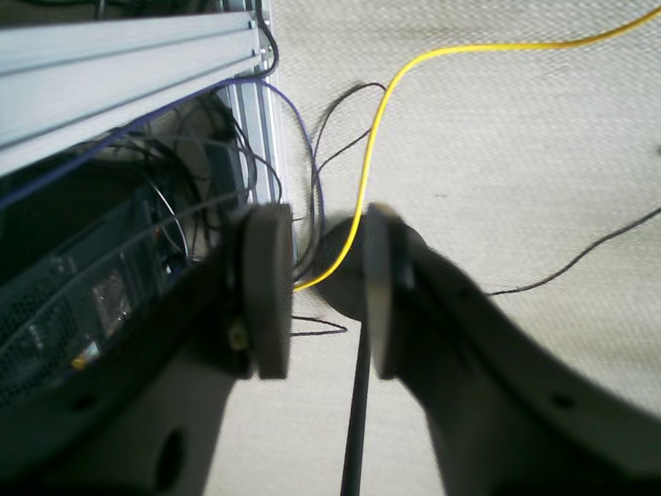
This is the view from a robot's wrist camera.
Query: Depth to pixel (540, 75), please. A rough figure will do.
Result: 522 millimetres
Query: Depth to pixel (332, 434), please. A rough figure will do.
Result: 910 millimetres
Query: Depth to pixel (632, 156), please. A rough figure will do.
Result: 551 millimetres
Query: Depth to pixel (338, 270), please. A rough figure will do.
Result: 645 millimetres
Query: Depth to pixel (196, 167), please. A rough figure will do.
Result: 630 millimetres
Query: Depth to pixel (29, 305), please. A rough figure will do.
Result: 416 millimetres
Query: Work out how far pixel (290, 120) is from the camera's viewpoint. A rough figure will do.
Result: 592 millimetres
